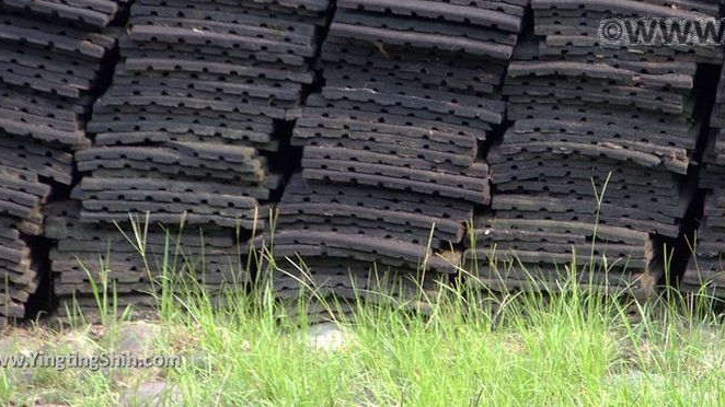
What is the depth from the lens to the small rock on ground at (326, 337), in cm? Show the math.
Opposite edges: (306, 337), (346, 337)
True span parallel to the image plane ~ 13.1 cm
Span in pixels = 346 - 306 = 40 px
Focal length ~ 2400 px
Distance = focal length * true span / span in pixels = 2400 * 13.1 / 40 = 786.0 cm
